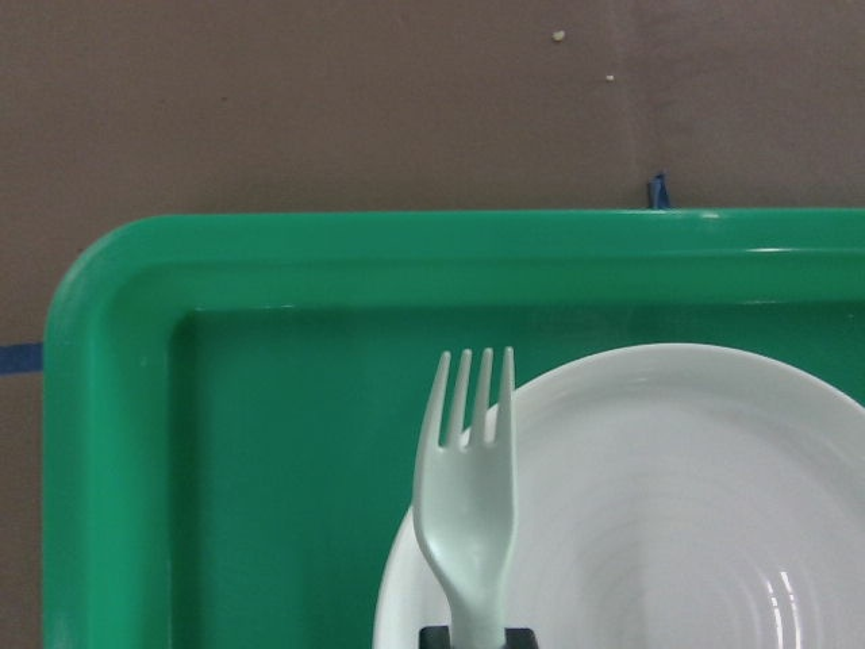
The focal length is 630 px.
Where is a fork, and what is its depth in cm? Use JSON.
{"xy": [466, 486], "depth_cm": 14.8}
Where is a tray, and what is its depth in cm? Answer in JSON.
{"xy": [107, 406], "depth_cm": 17.5}
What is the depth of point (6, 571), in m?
0.20
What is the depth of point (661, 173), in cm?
21.9
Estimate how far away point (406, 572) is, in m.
0.18
